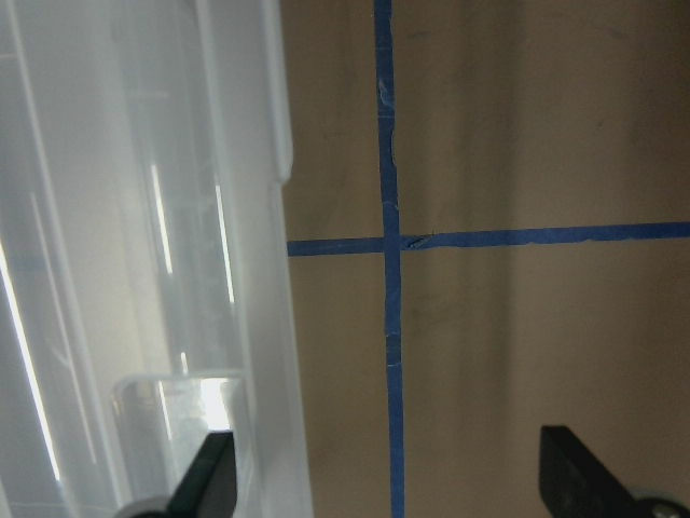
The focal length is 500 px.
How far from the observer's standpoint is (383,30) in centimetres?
28.0

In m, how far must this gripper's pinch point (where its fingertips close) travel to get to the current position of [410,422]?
0.202

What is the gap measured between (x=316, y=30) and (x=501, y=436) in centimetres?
29.2

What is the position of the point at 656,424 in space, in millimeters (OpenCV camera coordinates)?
(216, 116, 349)

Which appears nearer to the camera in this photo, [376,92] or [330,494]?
[376,92]

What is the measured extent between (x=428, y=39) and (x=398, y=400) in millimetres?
230

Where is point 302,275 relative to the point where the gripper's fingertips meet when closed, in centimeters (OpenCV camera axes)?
(-4.0, -4.7, 16.1)

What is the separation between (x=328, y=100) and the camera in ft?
0.954

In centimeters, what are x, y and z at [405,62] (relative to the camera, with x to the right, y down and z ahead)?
(3.3, -11.2, 28.4)

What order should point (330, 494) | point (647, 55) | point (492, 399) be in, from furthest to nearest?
point (330, 494)
point (492, 399)
point (647, 55)

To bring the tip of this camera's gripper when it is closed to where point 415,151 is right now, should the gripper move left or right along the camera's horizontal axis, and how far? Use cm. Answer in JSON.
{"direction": "right", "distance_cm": 2.9}

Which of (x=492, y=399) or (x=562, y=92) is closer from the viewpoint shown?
(x=562, y=92)

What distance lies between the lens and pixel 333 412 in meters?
0.349

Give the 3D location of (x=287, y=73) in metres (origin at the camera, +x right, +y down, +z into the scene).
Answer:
(-0.034, -0.106, 0.287)

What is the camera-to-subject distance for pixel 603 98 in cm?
28.8

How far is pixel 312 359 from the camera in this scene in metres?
0.338

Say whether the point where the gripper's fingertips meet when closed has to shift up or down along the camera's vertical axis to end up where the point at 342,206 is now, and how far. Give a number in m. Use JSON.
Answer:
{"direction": "up", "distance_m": 0.090}

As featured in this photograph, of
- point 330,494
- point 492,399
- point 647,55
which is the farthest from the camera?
point 330,494

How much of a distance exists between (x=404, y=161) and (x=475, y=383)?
0.520 ft

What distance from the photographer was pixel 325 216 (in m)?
0.310

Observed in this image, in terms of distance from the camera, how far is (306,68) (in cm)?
28.6

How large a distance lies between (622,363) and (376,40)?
26.1 cm

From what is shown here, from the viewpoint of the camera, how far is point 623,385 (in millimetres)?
341

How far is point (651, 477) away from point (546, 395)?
108 millimetres

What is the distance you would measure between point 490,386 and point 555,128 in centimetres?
17.2

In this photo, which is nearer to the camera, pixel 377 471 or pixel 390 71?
pixel 390 71

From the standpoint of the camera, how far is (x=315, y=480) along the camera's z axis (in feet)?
1.198
